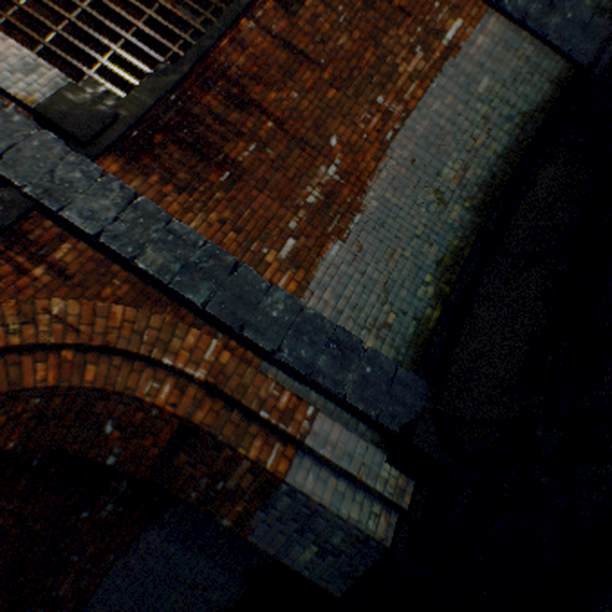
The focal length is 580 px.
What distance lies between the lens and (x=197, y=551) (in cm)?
702

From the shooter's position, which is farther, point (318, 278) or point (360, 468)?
point (318, 278)

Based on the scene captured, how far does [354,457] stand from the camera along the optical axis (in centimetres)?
541

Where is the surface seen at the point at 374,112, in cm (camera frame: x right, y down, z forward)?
(88, -245, 697)

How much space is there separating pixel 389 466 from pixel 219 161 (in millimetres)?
3634

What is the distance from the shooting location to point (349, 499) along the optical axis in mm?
5356

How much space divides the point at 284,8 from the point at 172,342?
14.7 ft

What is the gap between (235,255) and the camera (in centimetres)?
605

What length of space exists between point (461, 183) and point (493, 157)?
605 millimetres

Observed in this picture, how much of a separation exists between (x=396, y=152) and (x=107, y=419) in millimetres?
4351

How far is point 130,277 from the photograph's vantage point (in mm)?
5529

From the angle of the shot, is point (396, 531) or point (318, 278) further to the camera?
point (318, 278)

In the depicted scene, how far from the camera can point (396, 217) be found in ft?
22.3

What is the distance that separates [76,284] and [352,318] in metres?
2.71

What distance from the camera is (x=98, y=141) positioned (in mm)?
5916

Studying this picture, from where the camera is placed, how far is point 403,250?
6706 mm

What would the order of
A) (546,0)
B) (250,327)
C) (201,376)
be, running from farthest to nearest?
(546,0) > (250,327) > (201,376)

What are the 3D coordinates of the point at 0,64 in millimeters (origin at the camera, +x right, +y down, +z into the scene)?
(-3086, -2489, 5864)

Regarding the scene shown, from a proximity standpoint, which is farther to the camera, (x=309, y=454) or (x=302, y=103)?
(x=302, y=103)

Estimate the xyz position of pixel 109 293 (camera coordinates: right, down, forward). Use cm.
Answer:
(-173, -15, 537)

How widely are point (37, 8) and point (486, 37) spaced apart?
366 inches

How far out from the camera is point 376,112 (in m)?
6.97

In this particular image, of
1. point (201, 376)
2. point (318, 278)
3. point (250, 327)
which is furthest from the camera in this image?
point (318, 278)
